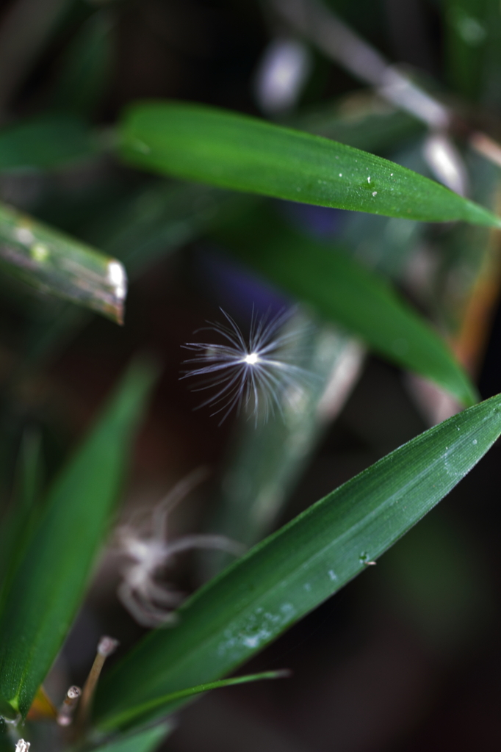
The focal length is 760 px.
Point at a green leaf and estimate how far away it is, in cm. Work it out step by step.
Location: (344, 295)
Edge pixels: (236, 219), (474, 390)
Size in pixels = √((474 - 236)² + (390 - 219)²) = 293 px
Physical size ≈ 4.5 cm
Distance = focal length · physical size / size in pixels = 760 · 4.5 / 293 = 11.7 cm
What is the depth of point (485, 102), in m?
0.130
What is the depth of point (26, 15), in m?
0.149
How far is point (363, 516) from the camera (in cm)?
7.8
